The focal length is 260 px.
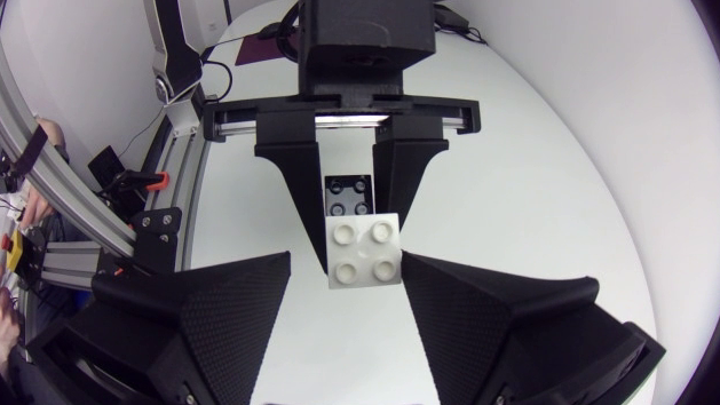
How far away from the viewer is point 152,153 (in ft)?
4.078

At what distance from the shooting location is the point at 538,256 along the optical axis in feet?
1.077

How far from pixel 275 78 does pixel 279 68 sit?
0.052 meters

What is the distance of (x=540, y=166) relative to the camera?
1.425 feet

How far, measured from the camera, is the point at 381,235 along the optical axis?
0.367 feet

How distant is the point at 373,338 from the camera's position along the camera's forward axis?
0.267 metres

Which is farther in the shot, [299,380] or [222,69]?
[222,69]

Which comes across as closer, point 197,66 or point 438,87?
point 197,66

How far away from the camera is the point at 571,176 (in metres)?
0.429

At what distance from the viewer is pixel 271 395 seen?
0.219 meters

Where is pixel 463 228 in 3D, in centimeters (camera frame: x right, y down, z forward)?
(14.7, 3.8, 35.1)

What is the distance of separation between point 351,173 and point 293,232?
127mm

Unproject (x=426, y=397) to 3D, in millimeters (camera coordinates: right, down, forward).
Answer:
(77, 222, 228)

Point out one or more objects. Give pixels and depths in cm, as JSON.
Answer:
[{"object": "top white brick", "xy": [362, 252], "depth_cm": 11.0}]

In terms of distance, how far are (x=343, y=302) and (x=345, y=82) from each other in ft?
0.812

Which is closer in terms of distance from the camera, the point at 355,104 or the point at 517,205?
the point at 355,104

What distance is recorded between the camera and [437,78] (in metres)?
0.576

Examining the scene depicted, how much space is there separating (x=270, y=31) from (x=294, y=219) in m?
0.681
